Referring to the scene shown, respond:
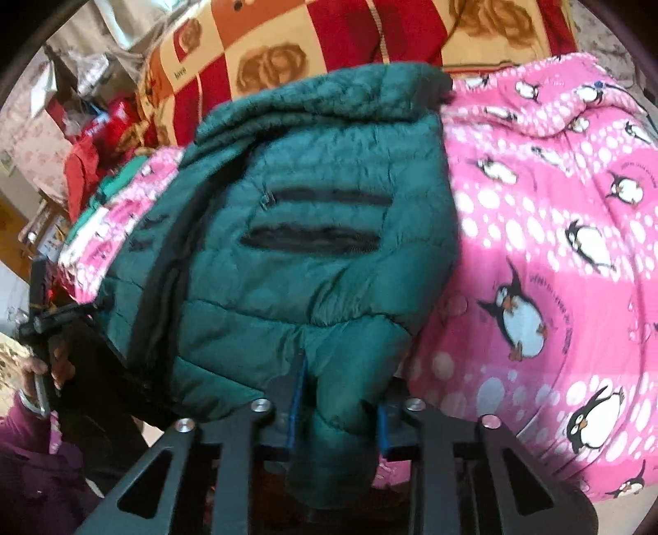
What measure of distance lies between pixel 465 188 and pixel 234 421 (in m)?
0.210

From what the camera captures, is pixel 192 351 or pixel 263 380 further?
pixel 192 351

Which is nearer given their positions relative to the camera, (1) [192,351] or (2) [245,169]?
(1) [192,351]

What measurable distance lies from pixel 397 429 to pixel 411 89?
329 millimetres

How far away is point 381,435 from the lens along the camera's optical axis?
2.74 inches

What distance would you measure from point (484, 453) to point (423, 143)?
22.0cm

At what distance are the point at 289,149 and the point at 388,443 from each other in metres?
0.275

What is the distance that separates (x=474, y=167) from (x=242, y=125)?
322 mm

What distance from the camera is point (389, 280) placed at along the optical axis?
109 mm

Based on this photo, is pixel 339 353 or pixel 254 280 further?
pixel 254 280

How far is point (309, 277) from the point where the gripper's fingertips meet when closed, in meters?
0.048

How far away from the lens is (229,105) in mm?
313

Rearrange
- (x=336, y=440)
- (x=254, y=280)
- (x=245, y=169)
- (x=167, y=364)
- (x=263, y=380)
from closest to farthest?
1. (x=336, y=440)
2. (x=263, y=380)
3. (x=254, y=280)
4. (x=167, y=364)
5. (x=245, y=169)

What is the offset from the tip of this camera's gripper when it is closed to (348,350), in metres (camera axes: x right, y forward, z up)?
(0.006, -0.030, 0.013)

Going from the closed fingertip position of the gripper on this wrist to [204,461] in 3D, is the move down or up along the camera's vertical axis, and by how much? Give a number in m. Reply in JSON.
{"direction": "down", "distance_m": 0.017}

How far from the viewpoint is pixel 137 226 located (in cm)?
32.1

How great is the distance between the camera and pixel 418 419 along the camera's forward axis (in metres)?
0.069

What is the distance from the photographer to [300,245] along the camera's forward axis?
0.522 ft

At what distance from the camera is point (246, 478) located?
4.7 cm

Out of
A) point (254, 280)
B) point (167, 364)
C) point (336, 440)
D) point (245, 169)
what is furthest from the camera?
point (245, 169)

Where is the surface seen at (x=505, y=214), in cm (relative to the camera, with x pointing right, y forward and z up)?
(13.0, 15.0, 5.7)

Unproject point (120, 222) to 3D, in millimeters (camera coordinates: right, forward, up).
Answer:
(-558, 481, 183)

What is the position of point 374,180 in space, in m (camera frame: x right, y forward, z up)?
(0.032, 0.172, 0.082)

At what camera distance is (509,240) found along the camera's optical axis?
141mm

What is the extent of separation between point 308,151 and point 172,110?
2.415ft

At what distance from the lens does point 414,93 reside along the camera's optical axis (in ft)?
0.725

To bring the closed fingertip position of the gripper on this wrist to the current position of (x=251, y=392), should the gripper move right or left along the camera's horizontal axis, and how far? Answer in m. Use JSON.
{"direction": "left", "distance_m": 0.048}
